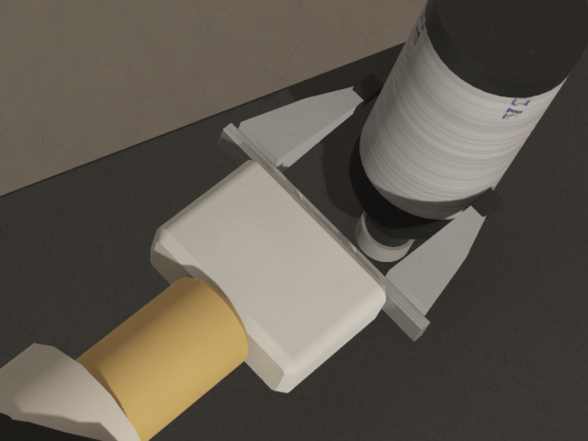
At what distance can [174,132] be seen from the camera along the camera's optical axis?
99.3 centimetres

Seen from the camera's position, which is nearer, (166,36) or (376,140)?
(376,140)

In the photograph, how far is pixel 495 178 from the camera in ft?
2.752

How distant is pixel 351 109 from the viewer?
0.847 metres

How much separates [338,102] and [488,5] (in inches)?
4.21

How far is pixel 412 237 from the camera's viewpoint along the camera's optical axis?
873mm

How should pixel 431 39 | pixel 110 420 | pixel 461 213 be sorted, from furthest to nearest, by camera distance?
pixel 461 213
pixel 431 39
pixel 110 420

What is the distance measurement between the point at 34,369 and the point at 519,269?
1.081 ft

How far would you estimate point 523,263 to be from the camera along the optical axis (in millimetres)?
963

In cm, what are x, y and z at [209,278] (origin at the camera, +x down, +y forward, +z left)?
(2.5, 77.6, 3.6)

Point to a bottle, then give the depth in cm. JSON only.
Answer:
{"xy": [457, 112], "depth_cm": 78.0}

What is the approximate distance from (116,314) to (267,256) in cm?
20.2

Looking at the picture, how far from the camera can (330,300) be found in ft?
2.569

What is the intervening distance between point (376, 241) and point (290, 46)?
35.56 inches

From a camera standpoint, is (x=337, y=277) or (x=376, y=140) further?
(x=376, y=140)

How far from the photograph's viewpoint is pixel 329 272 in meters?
0.789

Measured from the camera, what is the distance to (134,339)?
748 millimetres

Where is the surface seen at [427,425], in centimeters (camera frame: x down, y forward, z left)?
(10.6, 94.2, -6.9)
